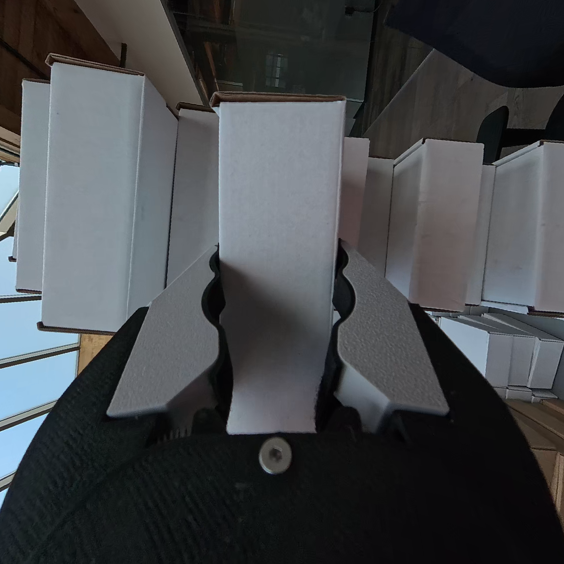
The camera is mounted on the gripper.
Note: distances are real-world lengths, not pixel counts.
measured distance the point at column 289, row 154 to the point at column 10, row 332 - 5.088 m
far object the point at column 203, row 7 vs the point at column 366, row 527 - the point at column 203, row 7
straight-line distance the point at column 203, row 7 to the point at column 398, row 447 - 5.669 m
